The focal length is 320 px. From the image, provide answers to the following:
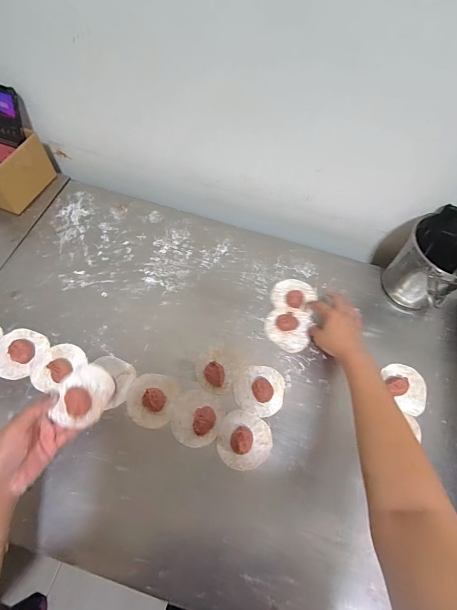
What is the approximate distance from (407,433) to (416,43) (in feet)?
2.28

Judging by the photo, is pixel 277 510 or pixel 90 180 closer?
pixel 277 510

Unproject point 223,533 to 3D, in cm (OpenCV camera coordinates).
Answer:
(-0.7, 31.5, 44.0)

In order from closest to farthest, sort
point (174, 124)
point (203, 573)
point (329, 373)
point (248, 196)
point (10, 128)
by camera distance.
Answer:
point (203, 573), point (329, 373), point (10, 128), point (174, 124), point (248, 196)

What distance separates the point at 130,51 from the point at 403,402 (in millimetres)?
820

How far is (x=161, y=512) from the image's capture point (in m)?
0.44

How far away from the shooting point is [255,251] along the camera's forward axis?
2.128ft

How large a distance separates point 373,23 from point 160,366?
74.6 centimetres

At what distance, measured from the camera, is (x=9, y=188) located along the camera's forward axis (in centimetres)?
62.2

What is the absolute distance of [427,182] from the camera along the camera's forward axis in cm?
67.7

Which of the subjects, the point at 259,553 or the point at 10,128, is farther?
the point at 10,128

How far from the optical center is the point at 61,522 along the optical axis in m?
0.43

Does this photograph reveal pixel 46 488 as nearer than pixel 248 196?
Yes

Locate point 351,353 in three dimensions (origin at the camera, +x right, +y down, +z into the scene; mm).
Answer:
(175, 69, 455)

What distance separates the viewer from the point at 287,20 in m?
0.62

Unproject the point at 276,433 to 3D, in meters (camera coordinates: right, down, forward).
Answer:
(0.075, 0.200, 0.497)

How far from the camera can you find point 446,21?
561mm

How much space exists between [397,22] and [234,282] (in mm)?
563

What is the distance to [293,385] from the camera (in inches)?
20.92

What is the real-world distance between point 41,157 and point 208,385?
563mm

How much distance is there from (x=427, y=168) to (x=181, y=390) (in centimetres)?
67.0

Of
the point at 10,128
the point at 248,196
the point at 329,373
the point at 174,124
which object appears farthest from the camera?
the point at 248,196

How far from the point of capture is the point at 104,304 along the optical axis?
581 mm
